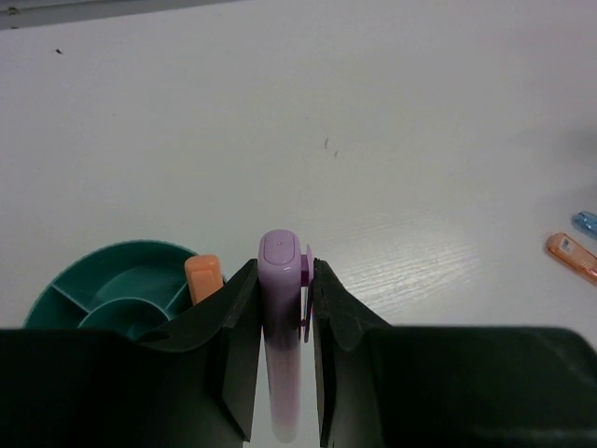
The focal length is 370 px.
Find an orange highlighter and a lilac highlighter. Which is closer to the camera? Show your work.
Orange highlighter: at (201, 268), depth ~ 24.6 cm
Lilac highlighter: at (284, 271), depth ~ 11.9 cm
Compare the depths: 11.9 < 24.6
Closer: lilac highlighter
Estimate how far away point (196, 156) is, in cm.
38.8
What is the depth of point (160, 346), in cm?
6.5
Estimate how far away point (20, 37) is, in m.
0.402
